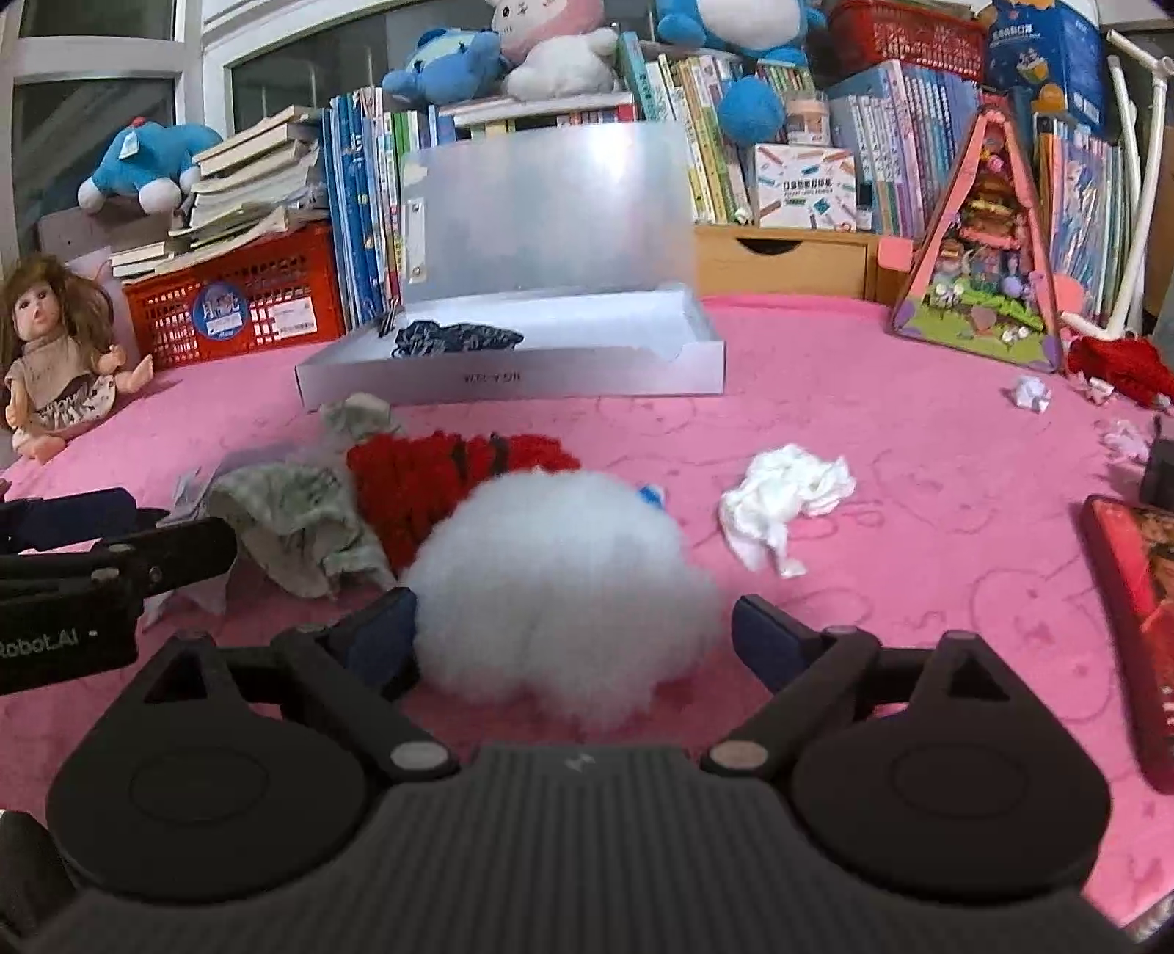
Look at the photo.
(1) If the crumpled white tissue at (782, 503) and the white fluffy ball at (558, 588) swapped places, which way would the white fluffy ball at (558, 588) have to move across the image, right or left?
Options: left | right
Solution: right
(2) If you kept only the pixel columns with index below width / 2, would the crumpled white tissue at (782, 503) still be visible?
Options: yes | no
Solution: no
